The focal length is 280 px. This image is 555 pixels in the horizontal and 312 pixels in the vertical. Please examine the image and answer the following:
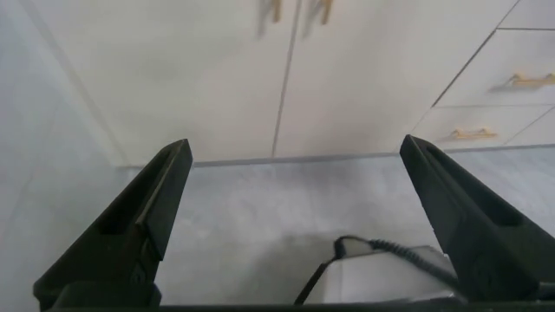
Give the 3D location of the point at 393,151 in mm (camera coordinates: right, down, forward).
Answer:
(368, -23, 901)

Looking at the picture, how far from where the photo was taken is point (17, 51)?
0.413 m

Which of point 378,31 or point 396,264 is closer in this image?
point 378,31

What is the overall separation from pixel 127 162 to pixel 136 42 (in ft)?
1.220

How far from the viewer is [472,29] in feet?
1.791

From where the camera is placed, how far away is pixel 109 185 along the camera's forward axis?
688 millimetres

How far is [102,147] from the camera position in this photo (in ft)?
2.133

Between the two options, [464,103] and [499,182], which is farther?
[499,182]

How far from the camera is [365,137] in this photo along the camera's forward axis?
814 mm

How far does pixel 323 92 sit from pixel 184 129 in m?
0.332

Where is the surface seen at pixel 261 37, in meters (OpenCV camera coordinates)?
(-0.029, -0.210, 0.491)

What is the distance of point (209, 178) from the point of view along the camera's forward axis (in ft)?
2.899

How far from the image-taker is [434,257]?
0.614 meters

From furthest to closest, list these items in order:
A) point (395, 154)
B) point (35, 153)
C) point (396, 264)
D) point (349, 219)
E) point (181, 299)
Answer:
point (395, 154) → point (349, 219) → point (181, 299) → point (396, 264) → point (35, 153)

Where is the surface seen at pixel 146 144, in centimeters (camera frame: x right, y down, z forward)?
(-31.6, -3.4, 68.0)

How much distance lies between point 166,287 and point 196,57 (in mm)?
579

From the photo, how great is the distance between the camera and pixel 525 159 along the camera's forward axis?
1088mm

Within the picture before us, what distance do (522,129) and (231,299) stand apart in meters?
1.047

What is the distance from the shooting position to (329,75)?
23.25 inches

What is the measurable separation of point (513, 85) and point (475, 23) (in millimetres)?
271

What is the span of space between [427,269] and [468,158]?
0.650 metres

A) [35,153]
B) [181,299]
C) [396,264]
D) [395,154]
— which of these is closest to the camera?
[35,153]

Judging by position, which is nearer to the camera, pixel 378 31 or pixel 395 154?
pixel 378 31
